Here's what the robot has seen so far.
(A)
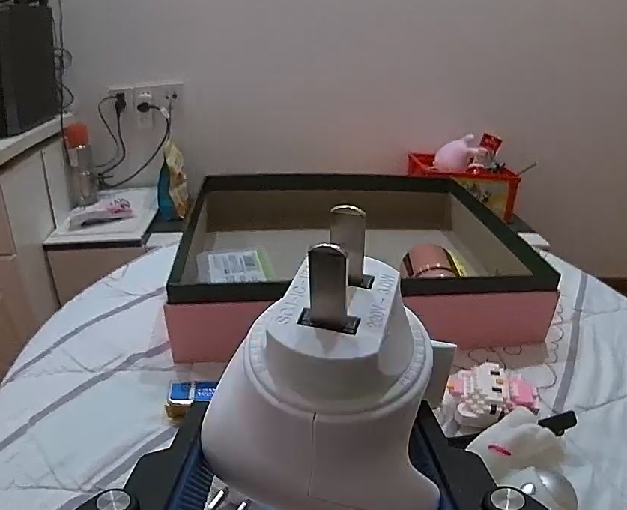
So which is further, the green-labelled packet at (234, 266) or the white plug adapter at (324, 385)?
the green-labelled packet
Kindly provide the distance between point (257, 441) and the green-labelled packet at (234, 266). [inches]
roughly 10.2 in
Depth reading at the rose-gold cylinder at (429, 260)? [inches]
roughly 13.4 in
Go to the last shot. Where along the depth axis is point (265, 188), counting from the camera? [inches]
roughly 18.9 in
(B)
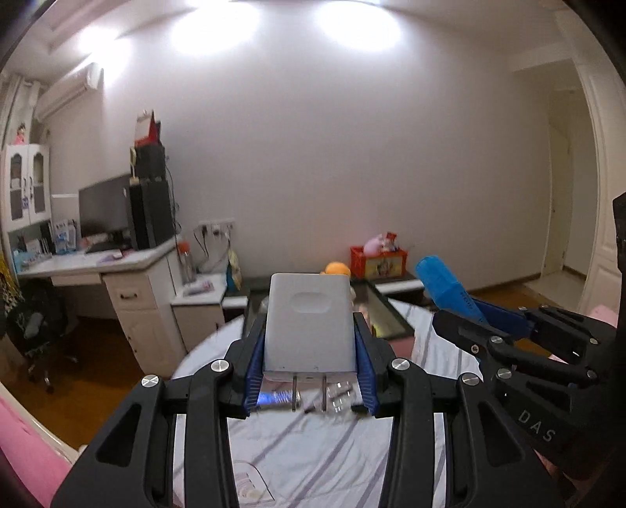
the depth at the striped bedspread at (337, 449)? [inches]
roughly 8.2 in
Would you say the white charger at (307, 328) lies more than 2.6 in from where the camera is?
yes
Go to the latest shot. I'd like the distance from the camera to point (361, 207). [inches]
roughly 59.3 in
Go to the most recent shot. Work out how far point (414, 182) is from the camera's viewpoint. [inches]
roughly 59.3 in
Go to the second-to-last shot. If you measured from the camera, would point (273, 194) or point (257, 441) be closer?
point (257, 441)
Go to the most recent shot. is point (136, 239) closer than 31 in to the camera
no
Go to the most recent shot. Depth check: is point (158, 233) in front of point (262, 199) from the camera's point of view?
yes
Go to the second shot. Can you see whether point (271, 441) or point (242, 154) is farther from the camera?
point (242, 154)
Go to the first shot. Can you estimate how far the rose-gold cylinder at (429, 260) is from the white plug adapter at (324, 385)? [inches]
roughly 10.7 in
